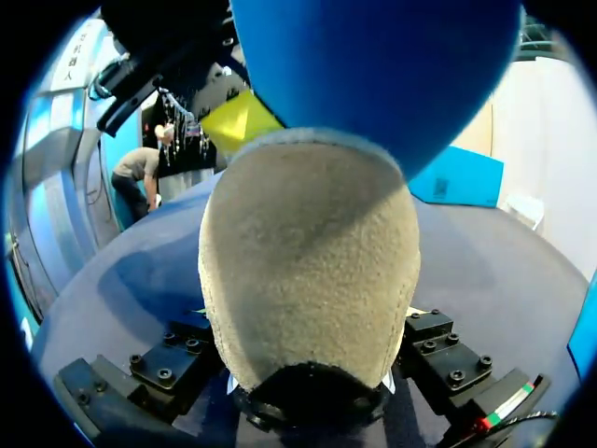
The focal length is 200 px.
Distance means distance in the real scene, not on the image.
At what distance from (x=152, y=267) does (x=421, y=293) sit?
0.979 ft

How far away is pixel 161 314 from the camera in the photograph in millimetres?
124

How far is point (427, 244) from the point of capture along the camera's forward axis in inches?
9.13

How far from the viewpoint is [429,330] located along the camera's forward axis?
2.51 inches

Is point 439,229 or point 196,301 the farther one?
point 439,229

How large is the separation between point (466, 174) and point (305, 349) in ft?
1.66

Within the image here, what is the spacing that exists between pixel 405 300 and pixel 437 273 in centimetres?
16.4

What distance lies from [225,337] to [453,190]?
497mm

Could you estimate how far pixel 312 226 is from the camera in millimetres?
46

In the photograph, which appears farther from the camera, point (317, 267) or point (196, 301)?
point (196, 301)

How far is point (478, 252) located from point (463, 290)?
10.5cm

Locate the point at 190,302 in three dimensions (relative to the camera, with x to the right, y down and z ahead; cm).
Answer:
(-10.8, 6.5, 14.2)

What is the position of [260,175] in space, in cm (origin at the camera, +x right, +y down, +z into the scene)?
(-1.3, -1.3, 4.6)

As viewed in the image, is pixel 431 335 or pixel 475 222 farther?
pixel 475 222

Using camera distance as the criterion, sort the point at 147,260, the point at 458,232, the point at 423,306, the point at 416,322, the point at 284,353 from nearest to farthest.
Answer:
the point at 284,353 < the point at 416,322 < the point at 423,306 < the point at 147,260 < the point at 458,232

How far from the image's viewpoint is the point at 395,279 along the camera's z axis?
52mm

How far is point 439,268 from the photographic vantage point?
0.18 metres

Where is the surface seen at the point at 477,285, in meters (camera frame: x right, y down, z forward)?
(0.179, 0.060, 0.151)

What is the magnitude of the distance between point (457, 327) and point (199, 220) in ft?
1.25

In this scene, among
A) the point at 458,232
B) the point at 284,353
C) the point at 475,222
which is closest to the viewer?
the point at 284,353

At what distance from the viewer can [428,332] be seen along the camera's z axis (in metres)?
0.06

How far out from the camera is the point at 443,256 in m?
0.20

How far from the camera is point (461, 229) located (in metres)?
0.27
